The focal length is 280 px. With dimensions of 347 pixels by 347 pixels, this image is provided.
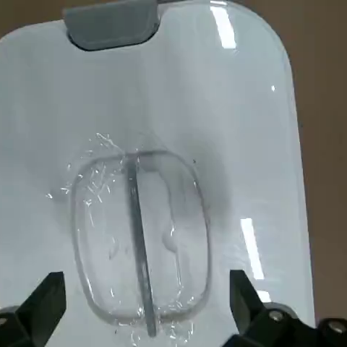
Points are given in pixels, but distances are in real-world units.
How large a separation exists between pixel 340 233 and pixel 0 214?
0.239 metres

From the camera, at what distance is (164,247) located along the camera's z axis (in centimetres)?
19.5

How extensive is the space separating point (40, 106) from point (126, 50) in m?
0.070

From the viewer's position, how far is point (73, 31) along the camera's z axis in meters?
0.178

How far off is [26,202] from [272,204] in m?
0.171

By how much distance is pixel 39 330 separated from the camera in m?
0.110

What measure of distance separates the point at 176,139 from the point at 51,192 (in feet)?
0.311

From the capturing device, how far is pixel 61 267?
7.77 inches

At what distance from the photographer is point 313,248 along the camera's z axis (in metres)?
0.196

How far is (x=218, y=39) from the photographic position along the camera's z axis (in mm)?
184

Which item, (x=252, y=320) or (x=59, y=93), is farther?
(x=59, y=93)

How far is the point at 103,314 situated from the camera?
0.657 ft

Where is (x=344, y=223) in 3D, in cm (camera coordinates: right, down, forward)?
(11.8, 3.5, 19.5)

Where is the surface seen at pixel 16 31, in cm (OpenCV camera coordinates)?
(-10.7, -9.7, 18.6)

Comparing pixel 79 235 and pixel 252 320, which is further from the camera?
pixel 79 235

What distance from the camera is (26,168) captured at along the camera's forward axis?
19.3 cm

